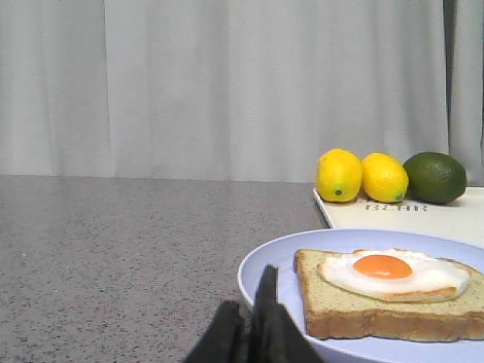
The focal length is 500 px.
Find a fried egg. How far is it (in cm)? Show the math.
Location: (392, 275)
Edges: (319, 272), (468, 278)
Apparent size = √((468 - 319)² + (278 - 272)²) = 149 px
True size ≈ 10.2 cm
Depth = focal length · true size / apparent size = 500 · 10.2 / 149 = 34.2 cm
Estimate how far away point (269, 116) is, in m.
0.76
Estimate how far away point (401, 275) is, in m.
0.35
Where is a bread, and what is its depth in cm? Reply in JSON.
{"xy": [337, 313], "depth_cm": 32.0}
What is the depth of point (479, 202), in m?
0.69
